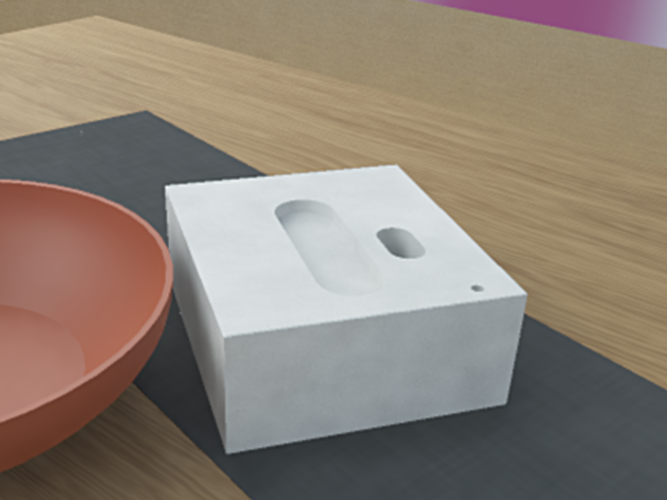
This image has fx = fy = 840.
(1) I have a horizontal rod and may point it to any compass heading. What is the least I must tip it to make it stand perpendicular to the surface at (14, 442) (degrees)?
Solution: 16
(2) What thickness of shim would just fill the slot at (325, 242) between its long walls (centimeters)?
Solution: 3
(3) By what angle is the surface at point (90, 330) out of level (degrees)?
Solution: 31
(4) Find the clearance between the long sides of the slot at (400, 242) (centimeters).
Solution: 2
